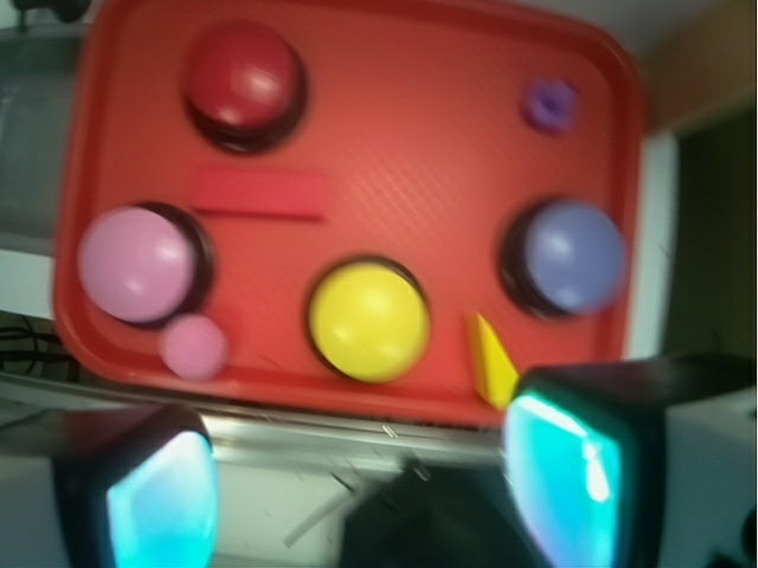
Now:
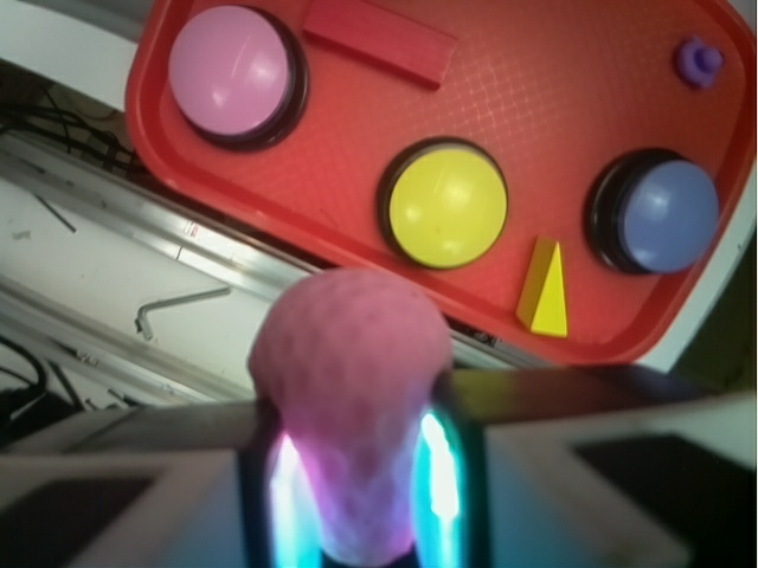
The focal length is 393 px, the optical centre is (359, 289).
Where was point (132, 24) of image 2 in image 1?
[45, 241]
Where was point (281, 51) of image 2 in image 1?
[175, 232]
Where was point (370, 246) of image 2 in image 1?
[318, 376]
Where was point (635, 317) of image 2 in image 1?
[592, 352]
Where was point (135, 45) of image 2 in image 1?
[52, 260]
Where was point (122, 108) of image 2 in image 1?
[53, 319]
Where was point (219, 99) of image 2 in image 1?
[137, 288]
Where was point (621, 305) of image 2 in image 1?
[573, 346]
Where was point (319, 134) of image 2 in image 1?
[235, 289]
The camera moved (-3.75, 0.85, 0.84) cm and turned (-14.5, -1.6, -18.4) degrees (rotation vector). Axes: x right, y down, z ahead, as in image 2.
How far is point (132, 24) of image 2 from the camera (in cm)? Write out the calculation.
Same point in image 1: (45, 241)
Lens distortion: too large to triangulate
Depth ≈ 23.6 cm
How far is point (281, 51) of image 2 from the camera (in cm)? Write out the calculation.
Same point in image 1: (175, 232)
Lens distortion: too large to triangulate
Depth ≈ 21.2 cm
